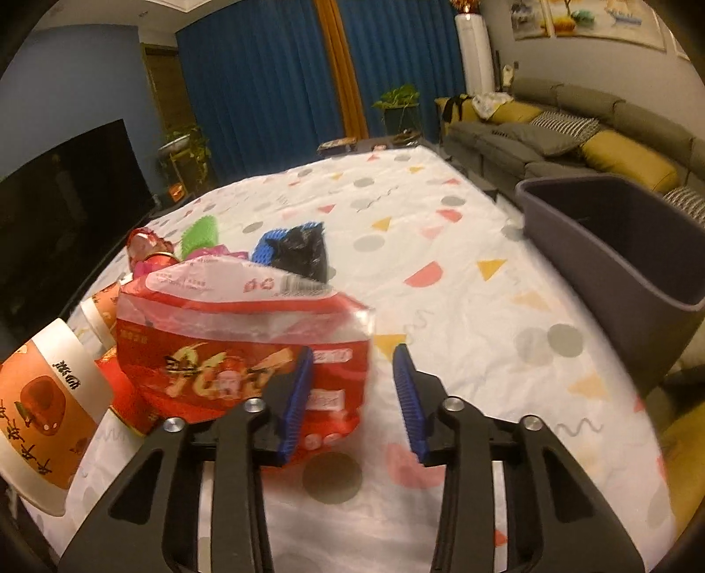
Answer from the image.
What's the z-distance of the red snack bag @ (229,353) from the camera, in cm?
12.7
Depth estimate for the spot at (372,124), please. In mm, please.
2736
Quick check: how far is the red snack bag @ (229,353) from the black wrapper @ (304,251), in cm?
7.3
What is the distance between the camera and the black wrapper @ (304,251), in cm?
16.0
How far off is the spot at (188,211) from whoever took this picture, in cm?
54.9
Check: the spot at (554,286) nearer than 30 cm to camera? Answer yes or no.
yes
